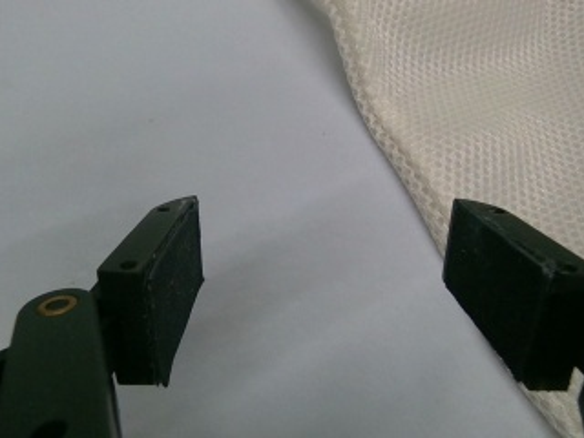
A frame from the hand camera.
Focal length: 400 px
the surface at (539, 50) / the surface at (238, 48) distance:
163 millimeters.
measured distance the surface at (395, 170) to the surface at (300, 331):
80 millimeters.
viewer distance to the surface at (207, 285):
136 millimeters.
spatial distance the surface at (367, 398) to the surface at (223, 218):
80 millimeters.
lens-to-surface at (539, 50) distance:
215 millimeters.
